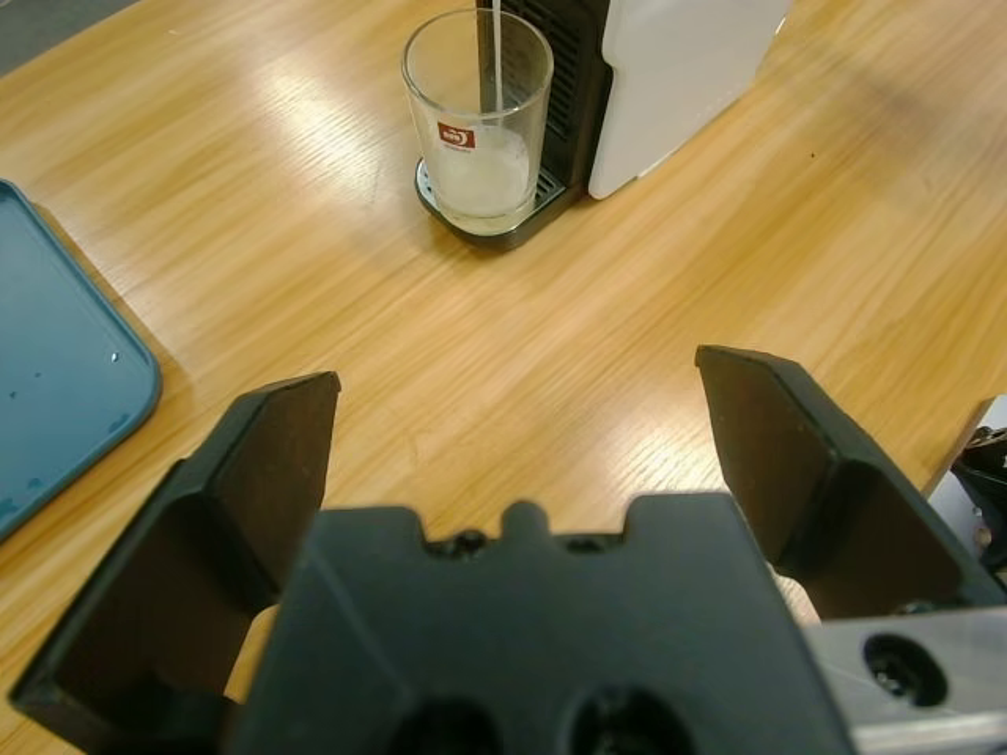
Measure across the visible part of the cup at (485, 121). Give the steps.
Real size ≈ 6.7 cm
Edges: (412, 111), (543, 130)
Size in pixels = √((543 - 412)² + (130 - 111)²) = 132 px
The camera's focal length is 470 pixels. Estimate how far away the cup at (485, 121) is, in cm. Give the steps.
Distance = focal length · real size / size in pixels = 470 · 6.7 / 132 = 23.9 cm
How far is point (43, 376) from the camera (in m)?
0.27
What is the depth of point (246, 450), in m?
0.08
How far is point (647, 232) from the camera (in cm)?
32.5
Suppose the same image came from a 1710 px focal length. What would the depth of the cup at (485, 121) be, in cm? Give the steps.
Distance = focal length · real size / size in pixels = 1710 · 6.7 / 132 = 86.8 cm
